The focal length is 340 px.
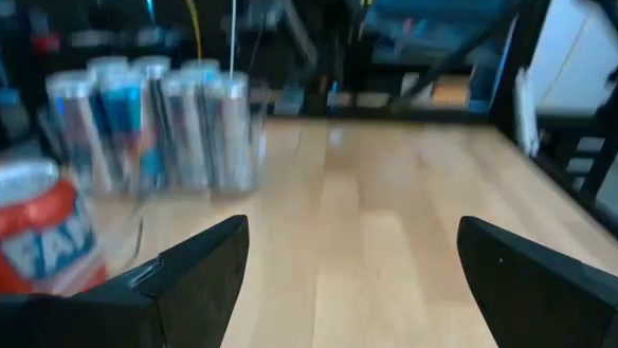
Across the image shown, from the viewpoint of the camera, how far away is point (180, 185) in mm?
439

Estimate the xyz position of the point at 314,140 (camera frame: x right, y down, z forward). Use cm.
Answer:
(1.0, -5.8, 59.1)

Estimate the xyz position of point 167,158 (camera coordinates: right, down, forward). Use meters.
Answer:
(-0.173, -0.019, 0.420)

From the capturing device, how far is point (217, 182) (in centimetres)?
43.0

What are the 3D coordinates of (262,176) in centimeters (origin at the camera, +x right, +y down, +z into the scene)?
(-6.4, 0.3, 48.2)

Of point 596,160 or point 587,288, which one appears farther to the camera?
point 596,160

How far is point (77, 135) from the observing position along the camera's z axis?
389 millimetres

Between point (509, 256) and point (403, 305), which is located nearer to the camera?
point (509, 256)

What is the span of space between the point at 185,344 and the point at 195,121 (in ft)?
1.184

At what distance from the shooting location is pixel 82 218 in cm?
24.1

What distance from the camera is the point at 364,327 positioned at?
0.275 meters

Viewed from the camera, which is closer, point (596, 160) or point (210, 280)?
point (210, 280)

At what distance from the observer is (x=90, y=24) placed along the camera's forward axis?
221.4 cm

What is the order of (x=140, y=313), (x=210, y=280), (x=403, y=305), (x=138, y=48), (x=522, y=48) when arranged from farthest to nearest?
(x=138, y=48) → (x=522, y=48) → (x=403, y=305) → (x=210, y=280) → (x=140, y=313)

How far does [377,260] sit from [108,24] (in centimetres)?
258.5

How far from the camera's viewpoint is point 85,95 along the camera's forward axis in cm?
37.3

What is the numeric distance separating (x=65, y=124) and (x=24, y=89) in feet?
6.133

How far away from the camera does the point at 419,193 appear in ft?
1.486

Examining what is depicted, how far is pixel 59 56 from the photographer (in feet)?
6.686

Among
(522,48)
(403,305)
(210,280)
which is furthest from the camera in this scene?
(522,48)

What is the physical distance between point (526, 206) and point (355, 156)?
0.799 feet

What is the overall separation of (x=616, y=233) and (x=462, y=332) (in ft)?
0.838

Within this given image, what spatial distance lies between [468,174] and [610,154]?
0.387 metres
